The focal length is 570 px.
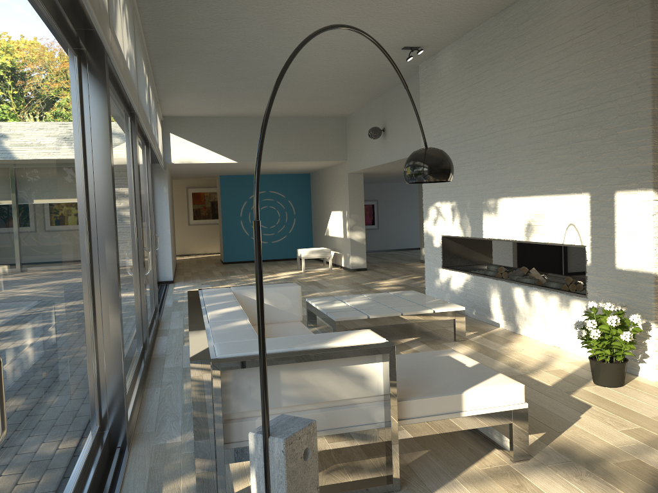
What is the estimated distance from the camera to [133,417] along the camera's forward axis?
11.1ft

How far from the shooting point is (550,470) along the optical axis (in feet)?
8.58

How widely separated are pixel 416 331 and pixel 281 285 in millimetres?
1762

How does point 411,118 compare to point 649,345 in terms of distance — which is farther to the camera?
point 411,118

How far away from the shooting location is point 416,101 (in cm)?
780

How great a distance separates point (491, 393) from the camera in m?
2.66

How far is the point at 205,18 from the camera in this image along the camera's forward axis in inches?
208

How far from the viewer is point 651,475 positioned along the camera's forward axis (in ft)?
8.30

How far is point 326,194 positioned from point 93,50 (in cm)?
1011

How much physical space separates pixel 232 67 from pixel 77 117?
14.8 ft

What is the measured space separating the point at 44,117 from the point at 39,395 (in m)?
1.00

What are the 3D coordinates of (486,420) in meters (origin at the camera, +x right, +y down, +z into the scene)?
(0.74, 0.85, 2.66)

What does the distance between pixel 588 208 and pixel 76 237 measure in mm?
3599

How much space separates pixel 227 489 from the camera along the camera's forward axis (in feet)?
8.36

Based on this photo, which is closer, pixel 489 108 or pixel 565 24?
pixel 565 24

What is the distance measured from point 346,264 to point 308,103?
359cm

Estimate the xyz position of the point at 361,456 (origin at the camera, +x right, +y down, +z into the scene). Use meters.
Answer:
(0.16, 1.08, 2.84)

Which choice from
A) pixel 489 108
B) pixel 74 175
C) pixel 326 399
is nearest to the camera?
pixel 326 399

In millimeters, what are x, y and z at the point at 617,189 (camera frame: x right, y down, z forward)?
(2055, -357, 4054)

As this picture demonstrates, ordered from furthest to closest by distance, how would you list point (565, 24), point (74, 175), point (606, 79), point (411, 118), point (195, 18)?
point (411, 118) → point (195, 18) → point (565, 24) → point (606, 79) → point (74, 175)

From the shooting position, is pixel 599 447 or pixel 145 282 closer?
pixel 599 447

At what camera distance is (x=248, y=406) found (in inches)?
93.7

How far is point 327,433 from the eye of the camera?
247 centimetres
